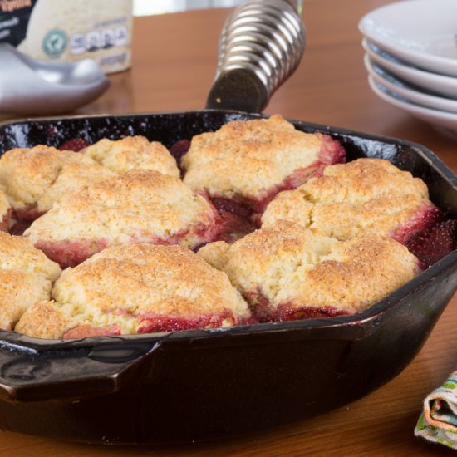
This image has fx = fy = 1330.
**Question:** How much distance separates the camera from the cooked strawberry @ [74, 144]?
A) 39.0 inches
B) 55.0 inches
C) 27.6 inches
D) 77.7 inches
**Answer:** C

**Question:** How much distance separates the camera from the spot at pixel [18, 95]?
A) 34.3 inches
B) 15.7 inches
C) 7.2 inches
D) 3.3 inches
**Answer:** A

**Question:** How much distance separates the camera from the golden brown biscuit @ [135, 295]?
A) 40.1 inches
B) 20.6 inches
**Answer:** B

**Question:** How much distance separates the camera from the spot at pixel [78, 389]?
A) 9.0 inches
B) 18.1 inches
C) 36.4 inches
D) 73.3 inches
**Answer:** B

